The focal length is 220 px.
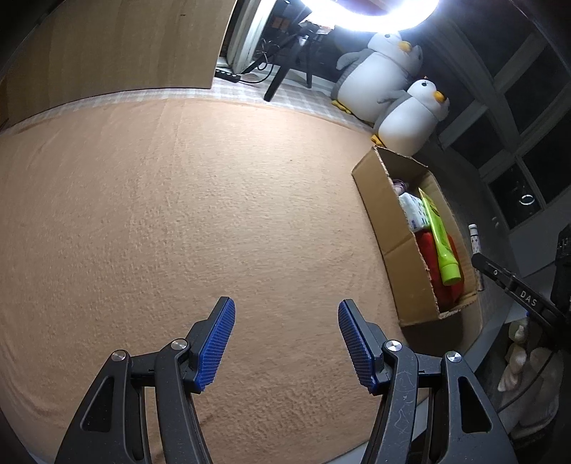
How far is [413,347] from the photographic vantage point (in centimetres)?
23.9

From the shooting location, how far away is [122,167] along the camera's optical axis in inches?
7.87

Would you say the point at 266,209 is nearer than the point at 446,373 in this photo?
No

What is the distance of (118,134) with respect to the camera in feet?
0.70

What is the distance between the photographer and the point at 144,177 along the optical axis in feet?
0.68

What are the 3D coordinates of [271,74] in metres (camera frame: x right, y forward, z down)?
(-0.038, 0.427, -0.417)

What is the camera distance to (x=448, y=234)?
31.3 cm

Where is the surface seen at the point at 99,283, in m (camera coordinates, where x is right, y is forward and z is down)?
(-0.174, 0.146, 0.037)

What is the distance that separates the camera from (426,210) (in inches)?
10.75

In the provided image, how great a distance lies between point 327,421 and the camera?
0.17m

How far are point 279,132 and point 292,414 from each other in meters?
0.38

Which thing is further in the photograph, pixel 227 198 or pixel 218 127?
pixel 218 127

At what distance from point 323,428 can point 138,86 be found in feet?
1.90

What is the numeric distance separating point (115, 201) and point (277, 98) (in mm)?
362

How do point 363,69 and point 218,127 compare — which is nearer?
point 218,127

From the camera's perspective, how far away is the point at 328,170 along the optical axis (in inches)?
12.64

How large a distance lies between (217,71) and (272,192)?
1.136 ft

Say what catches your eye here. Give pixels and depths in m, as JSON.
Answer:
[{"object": "box", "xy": [403, 264], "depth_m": 0.245}, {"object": "lighter", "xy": [473, 236], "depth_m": 0.196}, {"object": "tan carpet", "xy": [178, 214], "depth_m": 0.206}]
